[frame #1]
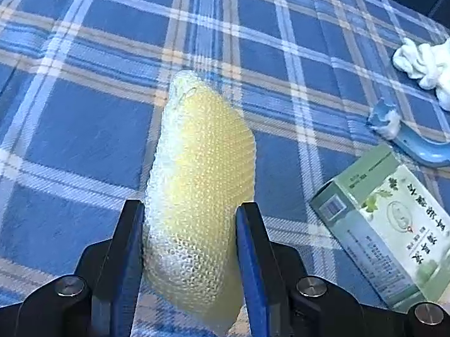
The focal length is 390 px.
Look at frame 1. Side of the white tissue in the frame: right.
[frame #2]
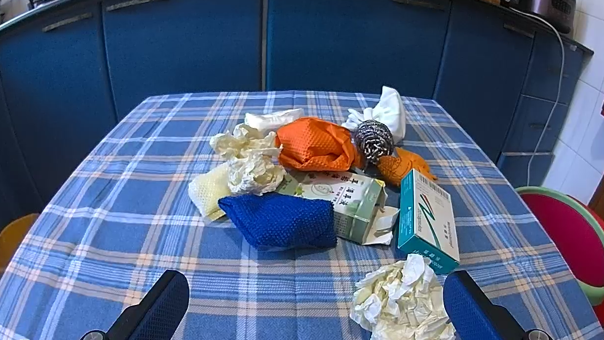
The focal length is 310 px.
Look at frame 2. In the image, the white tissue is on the right.
